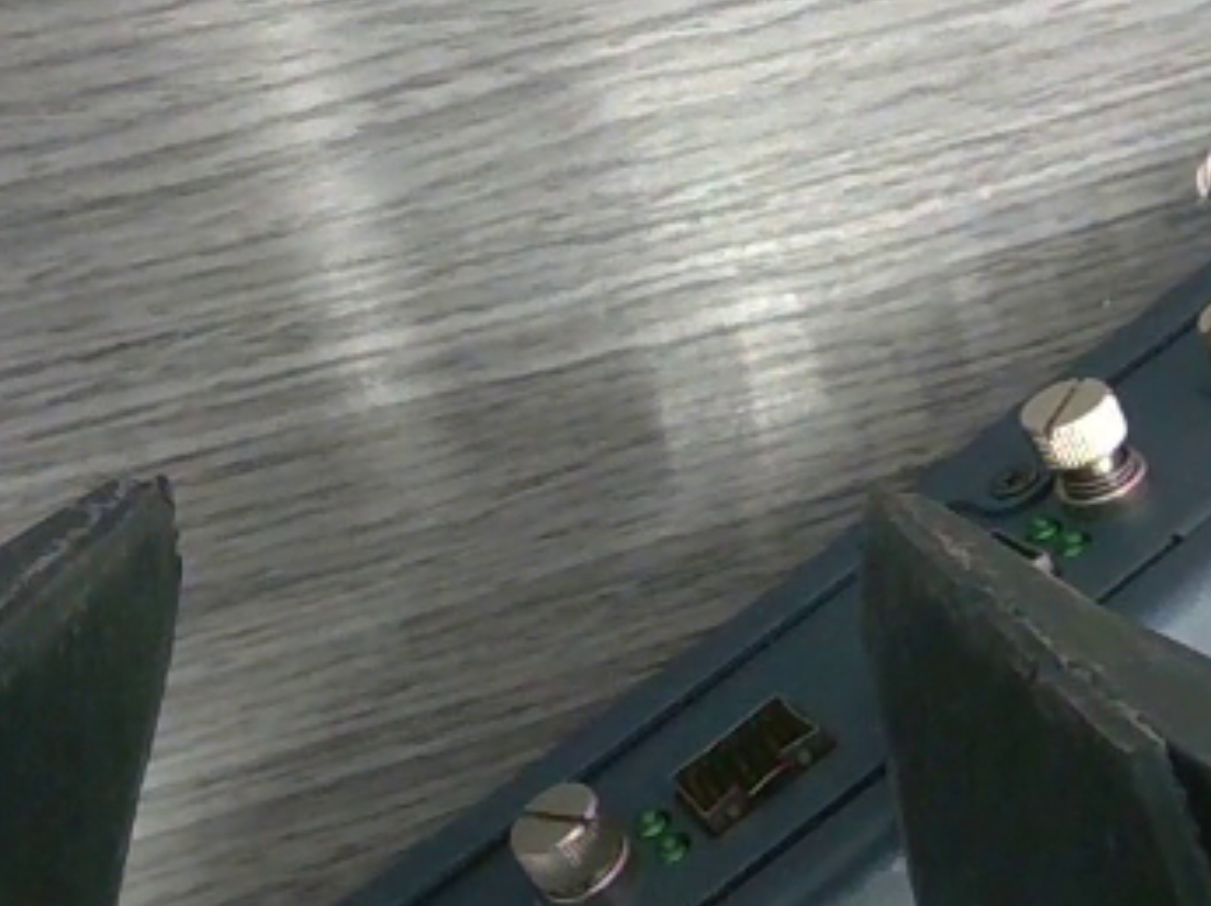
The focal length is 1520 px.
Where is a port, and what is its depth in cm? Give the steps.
Position in the image: (771, 750)
Edges: (688, 814), (806, 721)
Apparent size = sqrt((806 - 688)^2 + (814 - 721)^2) = 150 px
True size ≈ 1.5 cm
Depth = focal length * true size / apparent size = 1520 * 1.5 / 150 = 15.2 cm
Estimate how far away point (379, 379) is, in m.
0.162
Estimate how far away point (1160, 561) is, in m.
0.149
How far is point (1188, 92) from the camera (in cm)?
18.6
